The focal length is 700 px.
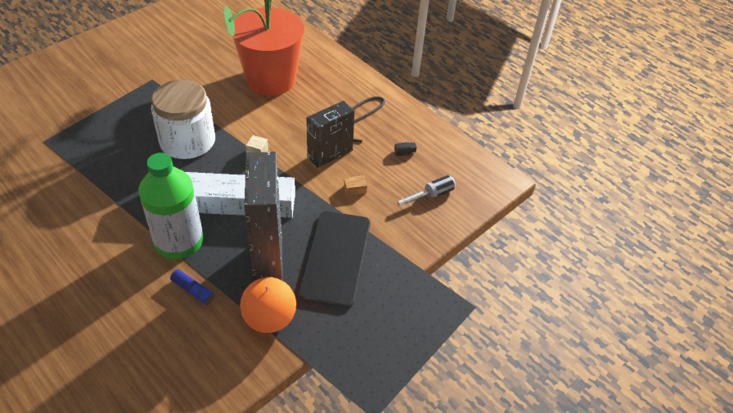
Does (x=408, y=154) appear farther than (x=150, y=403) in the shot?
Yes

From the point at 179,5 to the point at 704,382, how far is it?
1.537m

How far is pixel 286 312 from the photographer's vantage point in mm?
879

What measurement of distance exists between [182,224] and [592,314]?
4.307 feet

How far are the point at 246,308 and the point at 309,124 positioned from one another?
1.047 ft

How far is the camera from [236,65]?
4.156 ft

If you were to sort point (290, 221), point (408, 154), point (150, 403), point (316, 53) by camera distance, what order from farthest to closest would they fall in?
point (316, 53)
point (408, 154)
point (290, 221)
point (150, 403)

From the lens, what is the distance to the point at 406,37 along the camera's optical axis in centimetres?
266.3

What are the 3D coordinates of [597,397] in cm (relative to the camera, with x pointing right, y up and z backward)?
(57.2, -47.1, -173.4)

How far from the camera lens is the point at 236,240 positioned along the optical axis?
3.308 ft

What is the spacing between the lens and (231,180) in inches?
40.59

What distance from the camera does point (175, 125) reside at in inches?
41.20

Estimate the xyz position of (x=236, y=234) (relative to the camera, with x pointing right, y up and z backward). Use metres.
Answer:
(-0.189, -0.041, -1.015)

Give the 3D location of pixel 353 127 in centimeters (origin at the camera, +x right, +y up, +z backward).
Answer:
(-2.1, 12.4, -110.0)

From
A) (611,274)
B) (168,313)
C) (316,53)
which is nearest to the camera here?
(168,313)

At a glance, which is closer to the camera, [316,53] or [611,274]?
[316,53]

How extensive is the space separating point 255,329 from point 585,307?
1263 millimetres

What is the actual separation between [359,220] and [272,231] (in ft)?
0.676

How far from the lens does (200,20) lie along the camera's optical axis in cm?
135.2

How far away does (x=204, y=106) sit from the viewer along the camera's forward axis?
41.76 inches

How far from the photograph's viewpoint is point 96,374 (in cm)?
86.5

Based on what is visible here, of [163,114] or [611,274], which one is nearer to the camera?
[163,114]

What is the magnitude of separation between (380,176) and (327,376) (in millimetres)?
354
